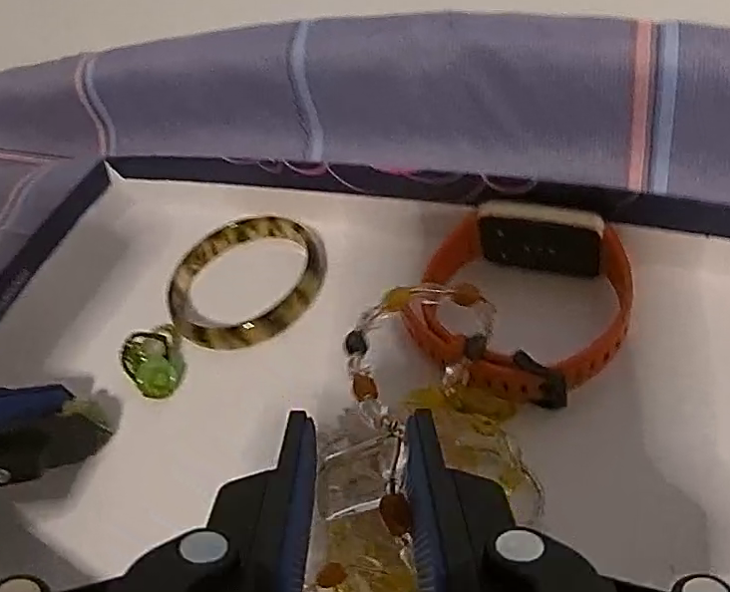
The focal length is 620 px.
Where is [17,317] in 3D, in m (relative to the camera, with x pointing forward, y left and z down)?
(0.245, 0.157, 0.011)

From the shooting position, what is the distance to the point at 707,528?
134 mm

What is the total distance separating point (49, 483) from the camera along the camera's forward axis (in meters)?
0.196

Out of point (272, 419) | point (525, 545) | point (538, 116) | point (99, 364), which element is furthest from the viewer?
point (538, 116)

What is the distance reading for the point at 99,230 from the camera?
28.1 cm

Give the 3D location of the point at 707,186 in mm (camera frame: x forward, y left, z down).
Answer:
(235, -150, -47)

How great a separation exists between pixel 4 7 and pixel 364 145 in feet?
1.037

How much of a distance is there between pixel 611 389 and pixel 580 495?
0.034 meters

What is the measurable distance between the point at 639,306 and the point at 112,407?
7.42 inches

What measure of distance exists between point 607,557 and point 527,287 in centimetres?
9.3

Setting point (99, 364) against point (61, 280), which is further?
point (61, 280)

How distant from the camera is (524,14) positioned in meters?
0.243

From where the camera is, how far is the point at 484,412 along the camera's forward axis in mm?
169

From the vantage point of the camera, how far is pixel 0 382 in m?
0.234

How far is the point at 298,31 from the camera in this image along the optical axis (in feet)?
0.948

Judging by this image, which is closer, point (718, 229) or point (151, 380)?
point (718, 229)

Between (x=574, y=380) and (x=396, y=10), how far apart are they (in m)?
0.198

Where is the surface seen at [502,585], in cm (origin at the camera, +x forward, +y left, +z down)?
(7.5, -1.9, 3.9)

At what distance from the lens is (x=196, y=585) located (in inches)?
2.79

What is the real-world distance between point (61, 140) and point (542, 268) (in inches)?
14.49

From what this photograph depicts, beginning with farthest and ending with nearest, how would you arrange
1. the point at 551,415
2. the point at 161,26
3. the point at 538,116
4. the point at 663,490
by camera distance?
the point at 161,26 > the point at 538,116 > the point at 551,415 > the point at 663,490

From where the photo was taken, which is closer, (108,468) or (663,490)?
(663,490)

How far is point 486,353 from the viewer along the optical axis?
6.62 inches
